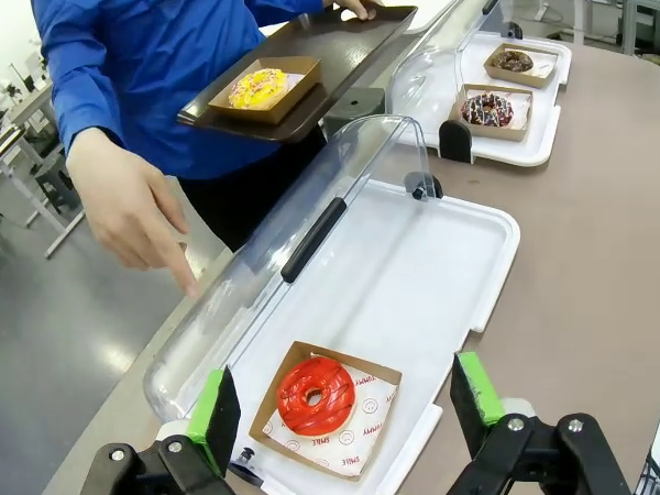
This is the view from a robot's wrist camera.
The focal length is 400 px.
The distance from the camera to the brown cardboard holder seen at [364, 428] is 415 millimeters.
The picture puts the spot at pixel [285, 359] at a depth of 466 millimeters.
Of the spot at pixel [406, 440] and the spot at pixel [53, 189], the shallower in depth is the spot at pixel [406, 440].
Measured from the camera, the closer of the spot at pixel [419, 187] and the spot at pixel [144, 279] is the spot at pixel [419, 187].
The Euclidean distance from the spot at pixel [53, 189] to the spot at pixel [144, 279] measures 1667 millimeters.
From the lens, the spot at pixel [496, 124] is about 615 millimeters away.
